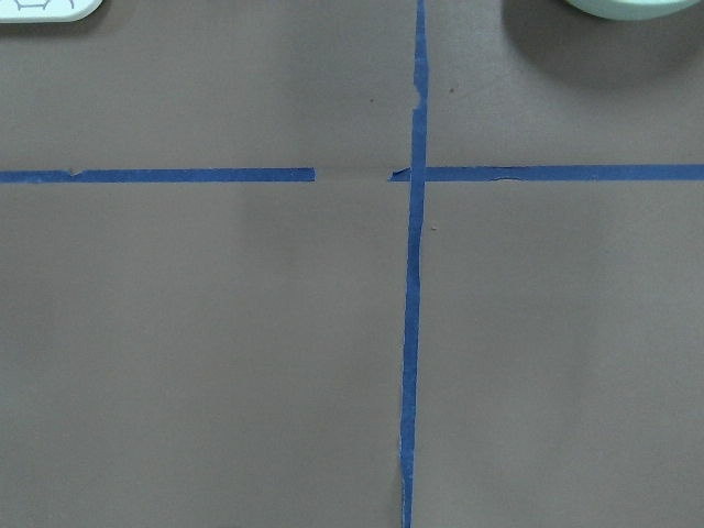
(1) Is pixel column 44, row 394 at less than 0.54 meters from the camera?
Solution: Yep
(2) how far away is pixel column 425, row 358 from the camera in this shot
Use m.
Solution: 0.340 meters
(3) 0.64 meters — is pixel column 394, row 289 closer than that to the camera?
Solution: Yep
(4) How far is pixel column 444, row 136 from where the picture was taken (m)?
Solution: 0.346 meters
(5) If I'm looking through this camera, how far away is pixel column 639, row 85 (m)?
Solution: 0.326 meters
